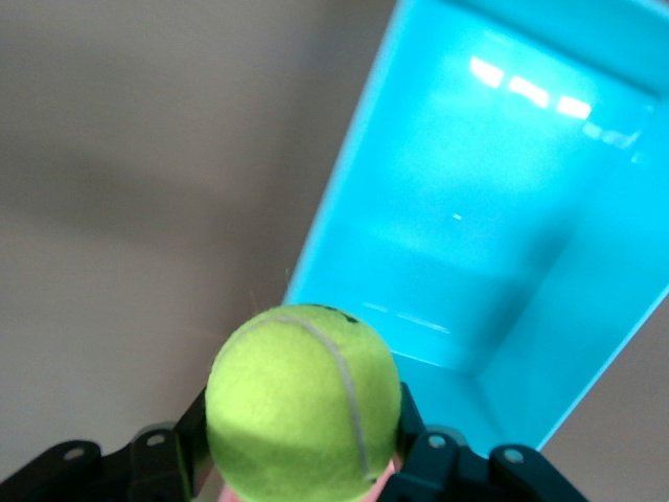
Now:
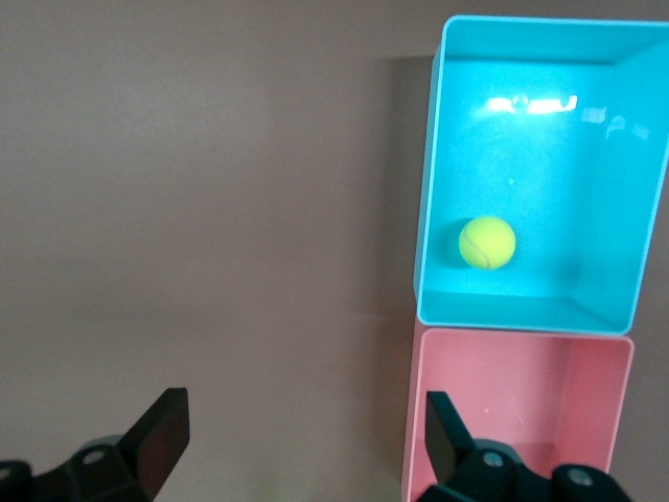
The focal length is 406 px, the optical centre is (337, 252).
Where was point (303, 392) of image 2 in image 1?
[98, 401]
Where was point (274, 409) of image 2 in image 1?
[52, 411]
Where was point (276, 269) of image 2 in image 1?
[77, 236]
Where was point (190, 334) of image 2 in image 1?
out of view
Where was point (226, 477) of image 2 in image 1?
out of view
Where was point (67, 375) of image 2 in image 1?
out of view
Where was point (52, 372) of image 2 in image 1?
out of view
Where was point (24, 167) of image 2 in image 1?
out of view
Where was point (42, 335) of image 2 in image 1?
out of view
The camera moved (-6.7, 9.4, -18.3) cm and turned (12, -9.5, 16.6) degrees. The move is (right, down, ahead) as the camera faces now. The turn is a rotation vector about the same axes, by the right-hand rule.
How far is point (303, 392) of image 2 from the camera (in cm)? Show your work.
Same point in image 1: (98, 401)
Lens distortion: small
Without the rotation = (98, 401) rotated by (-12, 9.5, -16.6) degrees = (224, 549)
Disparity in y = 549 − 392 = 157 px
Pixels from centre = 549 − 252 = 297 px
Depth = (focal length × move down − pixels from centre × move ahead) ÷ disparity = (406 × 9.4 − 297 × (-18.3)) ÷ 157 = (3816.4 − (-5435.1)) ÷ 157 = 9251.5 ÷ 157 = 58.9 cm
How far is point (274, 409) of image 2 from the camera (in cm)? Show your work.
Same point in image 1: (52, 411)
Lens distortion: small
Without the rotation = (52, 411) rotated by (-12, 9.5, -16.6) degrees = (183, 570)
Disparity in y = 570 − 409 = 161 px
Pixels from centre = 570 − 252 = 318 px
Depth = (focal length × move down − pixels from centre × move ahead) ÷ disparity = (406 × 9.4 − 318 × (-18.3)) ÷ 161 = (3816.4 − (-5819.4)) ÷ 161 = 9635.8 ÷ 161 = 59.8 cm
